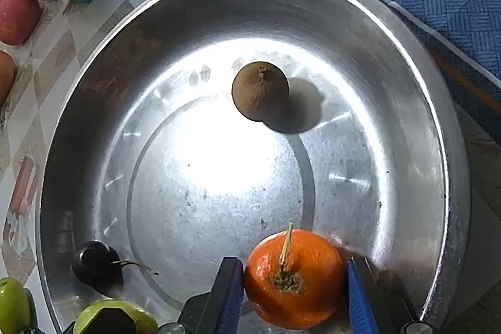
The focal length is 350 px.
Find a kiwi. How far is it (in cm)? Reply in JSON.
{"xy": [258, 86], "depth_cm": 14.2}
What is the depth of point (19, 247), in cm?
24.0
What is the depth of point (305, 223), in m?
0.147
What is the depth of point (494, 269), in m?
0.114
